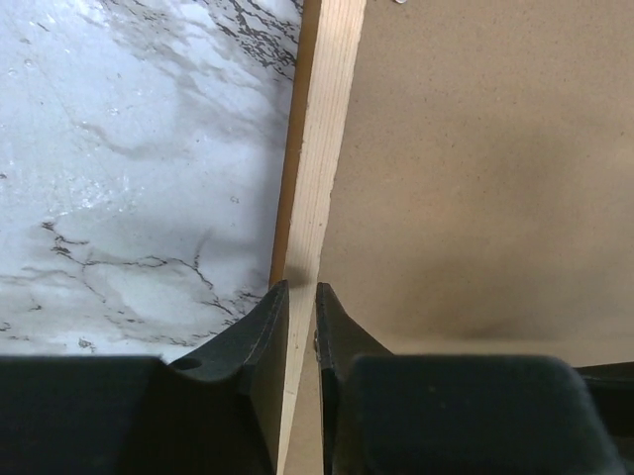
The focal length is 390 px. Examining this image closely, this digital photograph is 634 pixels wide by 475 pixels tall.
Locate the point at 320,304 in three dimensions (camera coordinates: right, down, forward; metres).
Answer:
(0.000, 0.019, 0.119)

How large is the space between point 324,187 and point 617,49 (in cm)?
15.2

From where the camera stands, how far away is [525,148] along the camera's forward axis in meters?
0.18

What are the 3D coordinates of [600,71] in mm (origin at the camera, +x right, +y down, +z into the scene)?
(129, -79, 177)

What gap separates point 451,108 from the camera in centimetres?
15.9

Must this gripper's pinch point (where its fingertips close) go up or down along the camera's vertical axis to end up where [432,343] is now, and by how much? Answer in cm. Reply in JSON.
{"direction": "down", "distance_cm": 3.8}

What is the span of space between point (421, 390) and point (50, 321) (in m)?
0.17

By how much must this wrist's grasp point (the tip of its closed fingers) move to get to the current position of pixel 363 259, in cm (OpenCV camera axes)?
(2.6, -1.1, 2.8)

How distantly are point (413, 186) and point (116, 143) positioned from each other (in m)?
0.12

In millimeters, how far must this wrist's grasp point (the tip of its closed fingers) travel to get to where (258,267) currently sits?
31

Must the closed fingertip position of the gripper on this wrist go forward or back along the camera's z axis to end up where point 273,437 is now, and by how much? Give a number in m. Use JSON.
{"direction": "back", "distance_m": 0.049}

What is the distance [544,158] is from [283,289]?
5.61 inches

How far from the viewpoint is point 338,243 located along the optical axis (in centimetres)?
17.0

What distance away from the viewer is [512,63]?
0.525 ft

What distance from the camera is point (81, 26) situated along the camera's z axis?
0.12 meters

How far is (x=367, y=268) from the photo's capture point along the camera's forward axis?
18.0 cm

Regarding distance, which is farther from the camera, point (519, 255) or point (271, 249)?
point (519, 255)

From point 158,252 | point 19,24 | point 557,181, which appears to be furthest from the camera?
point 557,181

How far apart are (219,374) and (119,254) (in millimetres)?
105

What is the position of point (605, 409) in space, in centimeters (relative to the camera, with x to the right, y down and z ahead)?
(12.4, 7.3, 16.7)

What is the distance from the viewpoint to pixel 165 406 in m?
0.04

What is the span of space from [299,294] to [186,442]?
11.9 cm

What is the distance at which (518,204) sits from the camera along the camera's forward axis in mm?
192

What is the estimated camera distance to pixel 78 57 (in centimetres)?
12.0

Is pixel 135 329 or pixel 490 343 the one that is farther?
pixel 490 343

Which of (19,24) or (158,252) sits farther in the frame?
(158,252)

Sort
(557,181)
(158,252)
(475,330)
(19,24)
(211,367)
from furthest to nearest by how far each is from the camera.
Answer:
(475,330) > (557,181) > (158,252) > (19,24) > (211,367)
